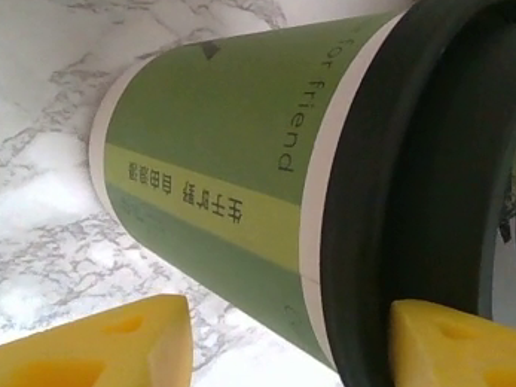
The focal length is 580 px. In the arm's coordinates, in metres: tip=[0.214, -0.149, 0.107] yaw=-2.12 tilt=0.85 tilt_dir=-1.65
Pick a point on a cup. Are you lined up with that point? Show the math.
Cup: at (262, 158)
Where the gripper would land if lowered vertically: (293, 326)
Offset right in the picture ≈ 0.005 m (measured parallel to the ground, though from here the point appears left of the landing spot)
Offset up in the picture ≈ 0.026 m
Picture right, in the arm's axes = (cos(yaw), sin(yaw)) = (cos(-2.12), sin(-2.12)) = (-0.522, -0.853)
Picture up, in the arm's axes = (-sin(yaw), cos(yaw)) = (0.853, -0.522)
Move = offset right × picture right + offset up × picture up = 0.005 × (-0.522, -0.853) + 0.026 × (0.853, -0.522) = (0.020, -0.018) m
New position = tip + move = (0.214, -0.149) + (0.020, -0.018) = (0.234, -0.167) m
Distance to move = √(0.020² + (-0.018)²) = 0.027 m
Lined up (within 0.02 m)? 0.027 ≥ 0.02, so no
